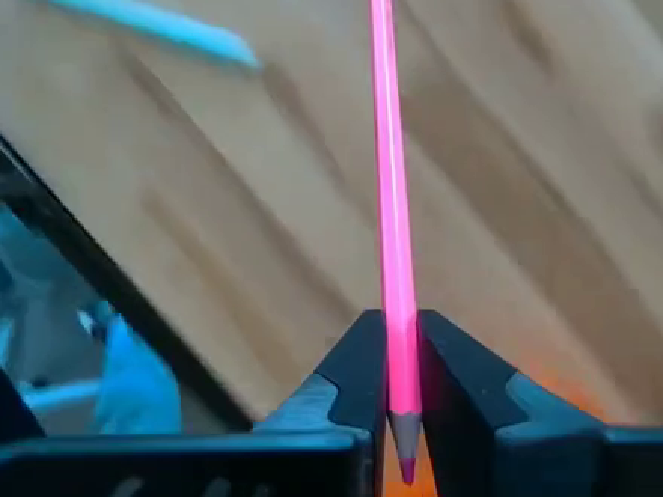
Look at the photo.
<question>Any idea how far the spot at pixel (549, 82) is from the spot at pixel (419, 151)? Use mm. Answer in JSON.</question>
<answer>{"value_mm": 77}</answer>
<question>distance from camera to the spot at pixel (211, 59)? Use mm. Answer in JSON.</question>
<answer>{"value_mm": 273}</answer>
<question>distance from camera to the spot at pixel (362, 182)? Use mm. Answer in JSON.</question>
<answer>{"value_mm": 273}</answer>
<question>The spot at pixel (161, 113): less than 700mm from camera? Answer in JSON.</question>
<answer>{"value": true}</answer>
